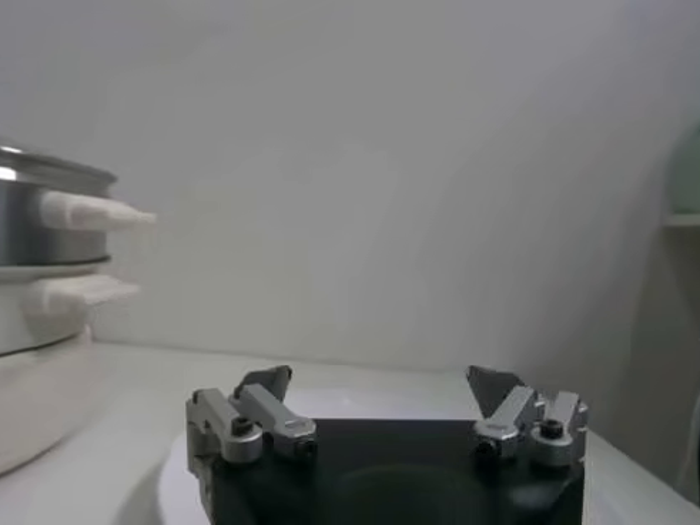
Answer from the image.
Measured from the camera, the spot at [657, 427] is 77.6 cm away.
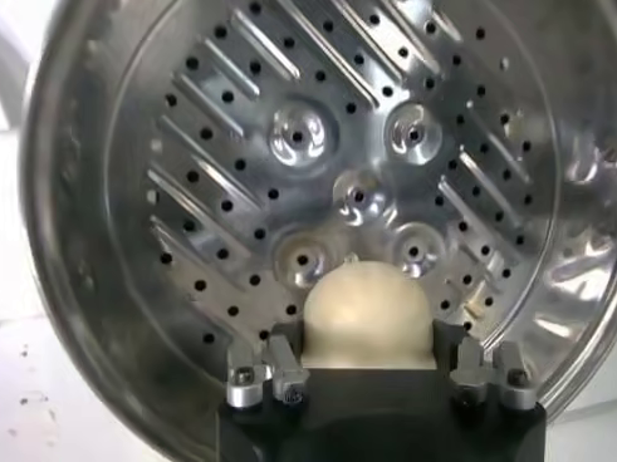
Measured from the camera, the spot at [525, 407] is 13.7 cm away.
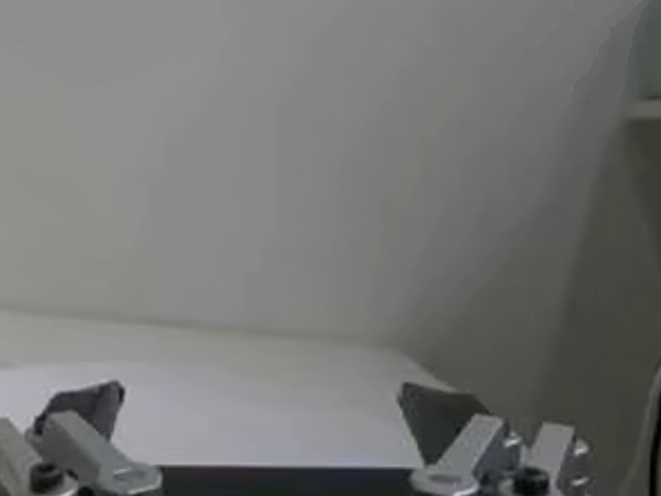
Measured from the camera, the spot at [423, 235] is 77.0 cm away.
